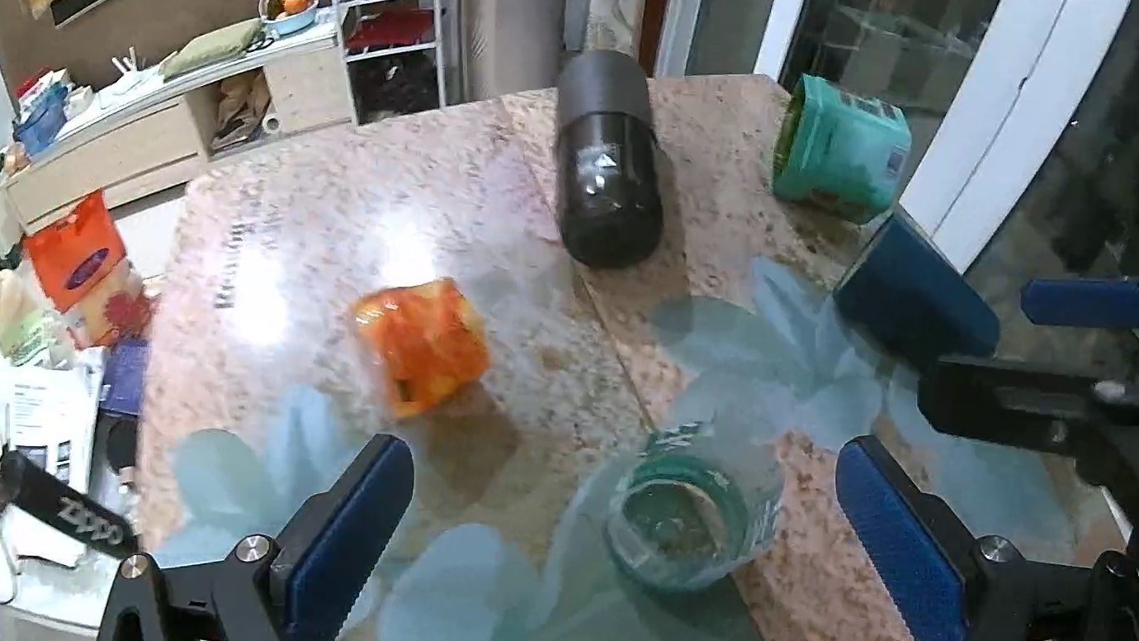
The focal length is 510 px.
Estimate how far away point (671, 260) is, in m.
0.354
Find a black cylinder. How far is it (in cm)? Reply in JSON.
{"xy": [606, 167], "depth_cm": 29.8}
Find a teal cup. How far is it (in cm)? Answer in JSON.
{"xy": [842, 150], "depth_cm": 35.0}
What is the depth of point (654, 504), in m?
0.243
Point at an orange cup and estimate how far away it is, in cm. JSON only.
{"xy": [424, 347], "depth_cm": 22.1}
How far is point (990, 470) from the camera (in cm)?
27.8
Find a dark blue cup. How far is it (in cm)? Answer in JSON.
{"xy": [914, 296], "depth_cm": 29.2}
